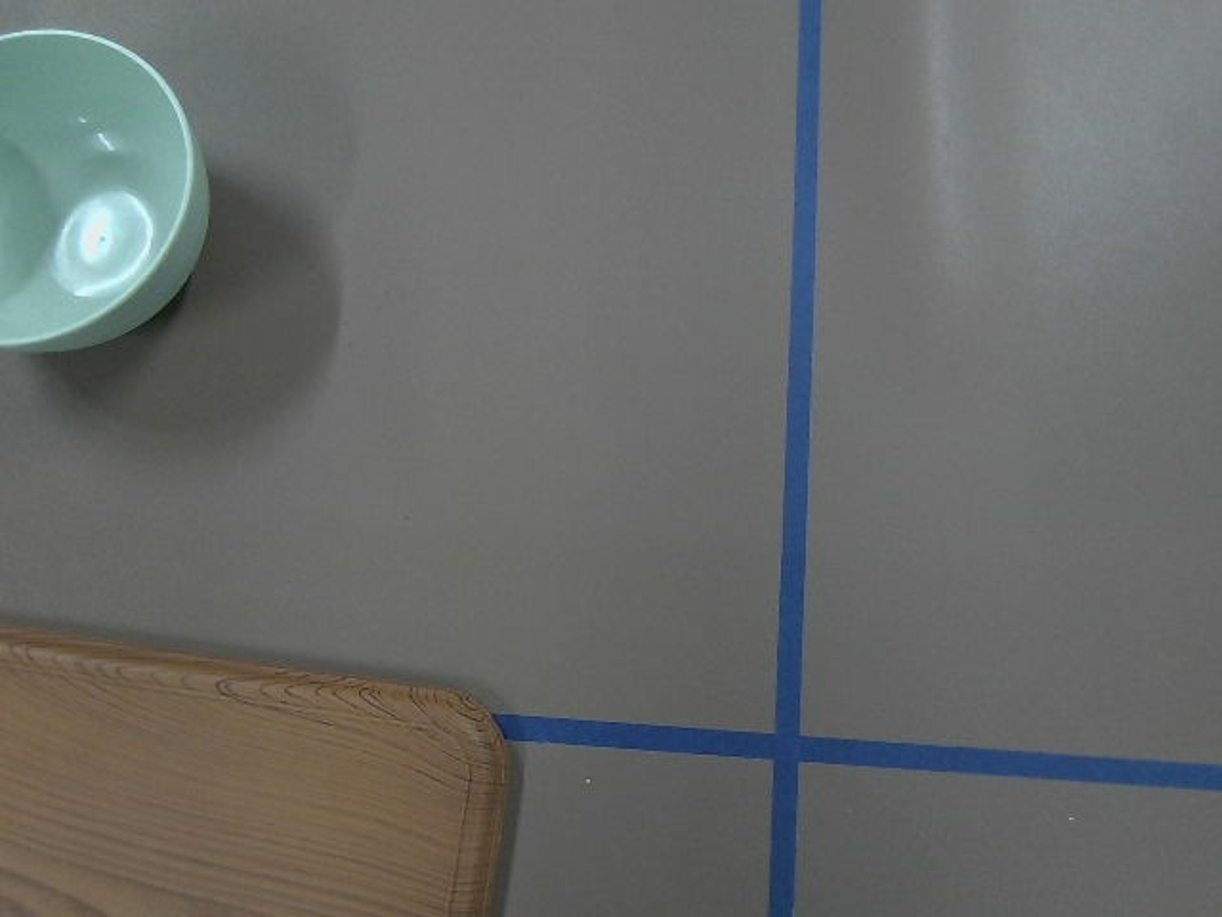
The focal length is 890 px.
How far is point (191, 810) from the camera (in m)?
0.35
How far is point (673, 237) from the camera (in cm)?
39.6
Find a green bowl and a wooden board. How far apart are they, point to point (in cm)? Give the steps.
Green bowl: pixel (86, 190), depth ≈ 39.7 cm
Wooden board: pixel (230, 784), depth ≈ 34.7 cm
Gap across the image ≈ 26.3 cm
Depth gap = 39.7 − 34.7 = 5.0 cm
Distance = √(gap across the image² + depth gap²) = √(26.3² + 5.0²) = 26.8 cm
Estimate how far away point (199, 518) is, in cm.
37.6
